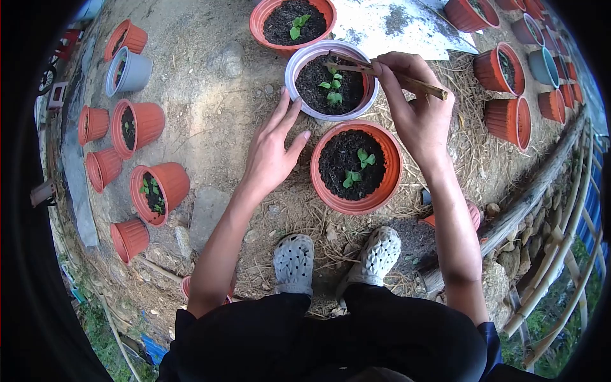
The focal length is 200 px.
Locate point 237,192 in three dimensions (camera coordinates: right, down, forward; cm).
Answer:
(-12.6, -0.6, 29.8)

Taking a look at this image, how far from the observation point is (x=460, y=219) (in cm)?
22.5

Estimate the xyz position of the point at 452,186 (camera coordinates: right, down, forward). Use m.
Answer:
(0.179, -0.013, 0.213)

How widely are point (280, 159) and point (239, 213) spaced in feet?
0.35

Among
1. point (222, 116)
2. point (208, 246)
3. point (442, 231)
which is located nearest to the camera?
point (442, 231)

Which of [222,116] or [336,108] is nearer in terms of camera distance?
[336,108]

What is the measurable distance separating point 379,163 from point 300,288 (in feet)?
1.20

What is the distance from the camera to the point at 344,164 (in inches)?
15.34

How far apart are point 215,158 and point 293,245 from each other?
319mm

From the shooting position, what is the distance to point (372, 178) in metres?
0.40

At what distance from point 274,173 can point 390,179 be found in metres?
0.23

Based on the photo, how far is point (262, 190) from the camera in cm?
29.9

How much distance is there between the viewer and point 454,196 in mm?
216

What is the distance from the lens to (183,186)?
45.3cm

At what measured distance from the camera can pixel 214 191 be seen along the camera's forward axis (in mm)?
488

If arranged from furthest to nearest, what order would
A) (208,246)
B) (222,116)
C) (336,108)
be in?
(222,116), (336,108), (208,246)

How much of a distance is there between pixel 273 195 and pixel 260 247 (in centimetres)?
16.8

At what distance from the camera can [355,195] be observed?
15.91 inches

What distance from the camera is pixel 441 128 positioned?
17.3cm

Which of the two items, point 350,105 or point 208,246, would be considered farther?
point 350,105

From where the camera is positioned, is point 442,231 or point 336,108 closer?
point 442,231

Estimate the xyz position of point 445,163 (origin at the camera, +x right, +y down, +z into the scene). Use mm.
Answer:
(162, -41, 205)

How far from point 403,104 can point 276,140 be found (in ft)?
0.63
